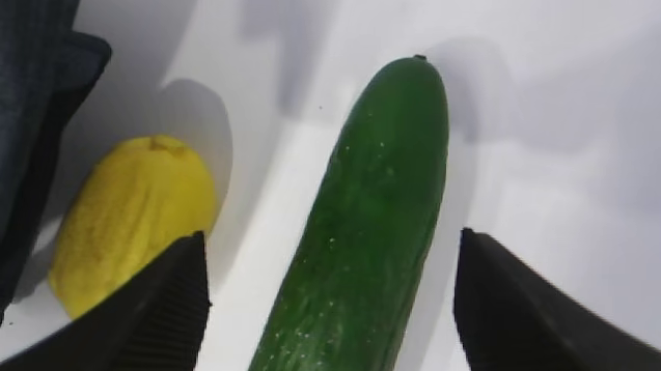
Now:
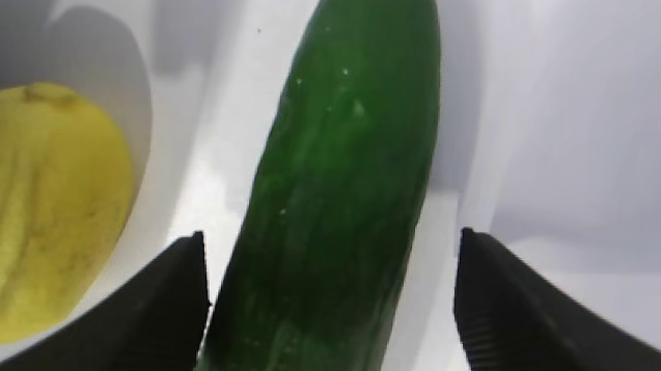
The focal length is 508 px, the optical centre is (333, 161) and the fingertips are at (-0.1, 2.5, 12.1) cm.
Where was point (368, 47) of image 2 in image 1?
[398, 128]
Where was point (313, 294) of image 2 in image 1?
[351, 297]
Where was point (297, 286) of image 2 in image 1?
[340, 291]
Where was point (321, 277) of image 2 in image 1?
[357, 286]
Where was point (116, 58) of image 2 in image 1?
[208, 119]
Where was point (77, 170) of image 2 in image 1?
[184, 202]
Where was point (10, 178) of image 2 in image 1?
[143, 205]
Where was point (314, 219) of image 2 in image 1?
[355, 246]
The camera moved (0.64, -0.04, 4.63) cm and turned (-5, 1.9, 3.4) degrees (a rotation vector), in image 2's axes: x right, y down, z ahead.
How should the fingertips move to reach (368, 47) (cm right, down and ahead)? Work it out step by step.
Same point in image 1: (398, 128)
Lens distortion: small
With the camera's turn undone = (398, 128) rotated by (5, -1.9, -3.4) degrees = (378, 80)
Shift in y = 80 − 47 = 33 px
Pixels from centre = 80 − 161 = -81 px
Depth = (focal length × move down − pixels from centre × move ahead) / shift = (508 × (-0.04) − (-81) × 4.63) / 33 = (-20.32 − (-375.03)) / 33 = 354.71 / 33 = 10.7 cm
Right of the camera = (x − centre x) × depth / focal length = (368 − 333) × 10.7 / 508 = 0.7 cm
Down from the camera = (y − centre y) × depth / focal length = (47 − 161) × 10.7 / 508 = -2.4 cm
Offset = (right, down, depth) − fingertips = (0.7, -2.4, 10.7) − (-0.1, 2.5, 12.1) = (0.8, -4.9, -1.4) cm
Between the fingers? no
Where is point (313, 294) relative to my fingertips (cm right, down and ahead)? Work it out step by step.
Same point in image 1: (351, 297)
Lens distortion: small
With the camera's turn undone = (351, 297) rotated by (5, -1.9, -3.4) degrees = (341, 250)
Shift in y = 250 − 294 = -44 px
Pixels from centre = 250 − 161 = 89 px
Depth = (focal length × move down − pixels from centre × move ahead) / shift = (508 × (-0.04) − 89 × 4.63) / (-44) = (-20.32 − 412.07) / (-44) = -432.39 / (-44) = 9.8 cm
Right of the camera = (x − centre x) × depth / focal length = (313 − 333) × 9.8 / 508 = -0.4 cm
Down from the camera = (y − centre y) × depth / focal length = (294 − 161) × 9.8 / 508 = 2.6 cm
Offset = (right, down, depth) − fingertips = (-0.4, 2.6, 9.8) − (-0.1, 2.5, 12.1) = (-0.3, 0.1, -2.3) cm
Between the fingers? yes
